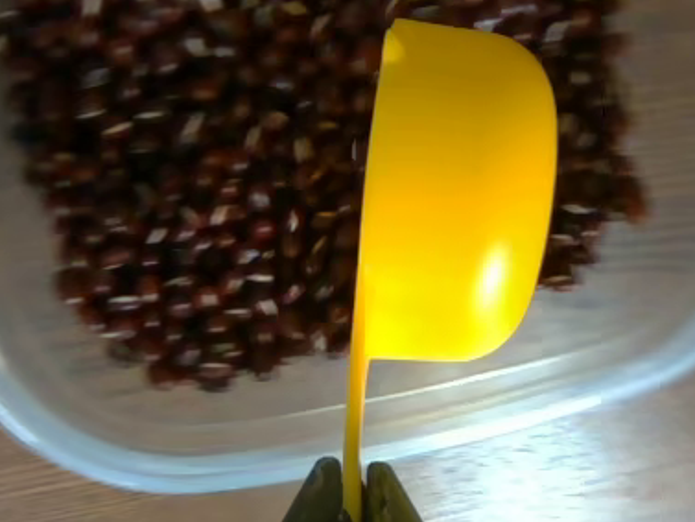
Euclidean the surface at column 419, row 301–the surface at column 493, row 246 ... 15 mm.
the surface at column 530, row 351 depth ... 206 mm.
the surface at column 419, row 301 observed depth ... 101 mm.
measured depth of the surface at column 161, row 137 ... 118 mm.
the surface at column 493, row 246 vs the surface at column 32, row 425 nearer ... The surface at column 493, row 246.
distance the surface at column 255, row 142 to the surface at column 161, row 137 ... 18 mm.
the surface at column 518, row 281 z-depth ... 104 mm.
